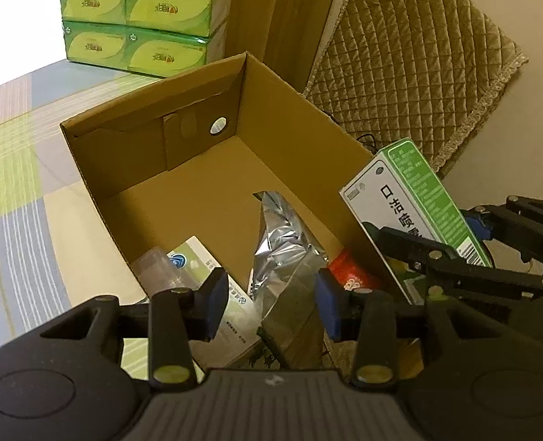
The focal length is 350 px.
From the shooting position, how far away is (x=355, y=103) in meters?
0.784

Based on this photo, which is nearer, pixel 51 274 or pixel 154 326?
pixel 154 326

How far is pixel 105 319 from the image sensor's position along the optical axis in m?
0.082

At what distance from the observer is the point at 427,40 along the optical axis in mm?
577

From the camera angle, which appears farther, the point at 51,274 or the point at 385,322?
the point at 51,274

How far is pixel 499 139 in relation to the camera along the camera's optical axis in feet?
2.013

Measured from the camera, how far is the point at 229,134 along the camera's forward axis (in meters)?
0.435

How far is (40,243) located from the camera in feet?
1.053

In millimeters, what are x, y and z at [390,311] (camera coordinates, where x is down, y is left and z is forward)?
(26, -33, 90)

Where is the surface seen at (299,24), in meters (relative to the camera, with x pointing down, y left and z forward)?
(-0.499, -0.071, 0.783)

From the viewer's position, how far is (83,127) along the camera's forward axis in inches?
10.50

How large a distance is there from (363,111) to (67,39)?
2.148 feet

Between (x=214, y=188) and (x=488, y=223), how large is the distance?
0.977 ft

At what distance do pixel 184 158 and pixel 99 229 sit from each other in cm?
13.2

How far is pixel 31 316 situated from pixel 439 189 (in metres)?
0.372

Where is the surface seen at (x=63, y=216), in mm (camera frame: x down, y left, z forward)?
(0, 236, 344)

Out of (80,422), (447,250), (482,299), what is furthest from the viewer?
(447,250)

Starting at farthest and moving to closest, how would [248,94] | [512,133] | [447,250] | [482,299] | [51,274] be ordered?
[512,133] > [248,94] > [51,274] > [447,250] > [482,299]

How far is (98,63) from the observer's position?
18.39 inches

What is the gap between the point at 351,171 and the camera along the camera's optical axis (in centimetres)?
31.5

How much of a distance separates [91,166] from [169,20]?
0.786 feet

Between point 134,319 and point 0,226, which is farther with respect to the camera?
point 0,226

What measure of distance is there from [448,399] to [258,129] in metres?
0.379
